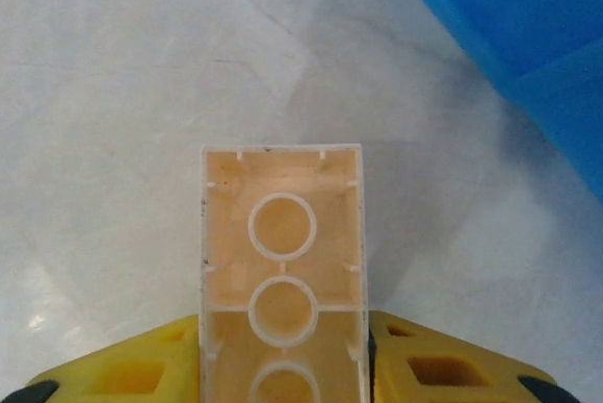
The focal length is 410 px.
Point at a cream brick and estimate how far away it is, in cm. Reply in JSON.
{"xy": [282, 244], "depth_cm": 8.5}
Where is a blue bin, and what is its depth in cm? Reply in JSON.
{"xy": [533, 25], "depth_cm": 6.7}
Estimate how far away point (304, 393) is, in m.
0.079
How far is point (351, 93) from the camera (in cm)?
10.9
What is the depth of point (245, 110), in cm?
11.0
